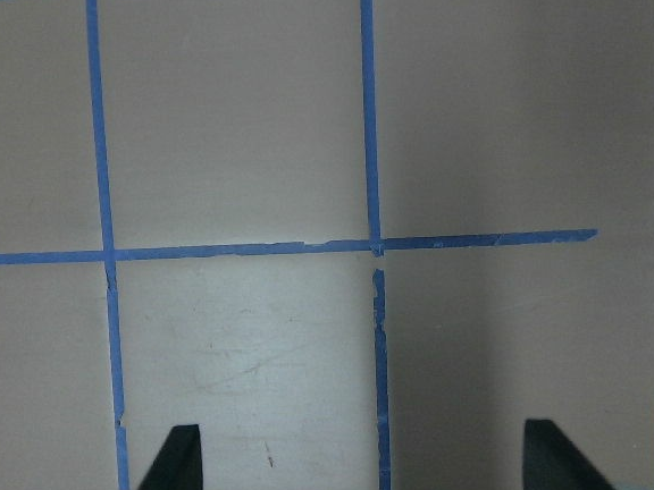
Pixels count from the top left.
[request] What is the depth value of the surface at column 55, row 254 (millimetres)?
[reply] Maybe 472 millimetres.
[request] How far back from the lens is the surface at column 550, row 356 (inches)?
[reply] About 18 inches.
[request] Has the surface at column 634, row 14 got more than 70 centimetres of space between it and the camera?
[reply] No.
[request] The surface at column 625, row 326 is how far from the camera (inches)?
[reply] Somewhere near 18 inches.
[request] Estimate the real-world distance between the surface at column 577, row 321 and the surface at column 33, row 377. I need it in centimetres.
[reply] It comes to 49 centimetres.
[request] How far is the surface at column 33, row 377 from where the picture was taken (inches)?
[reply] It's roughly 19 inches from the lens.
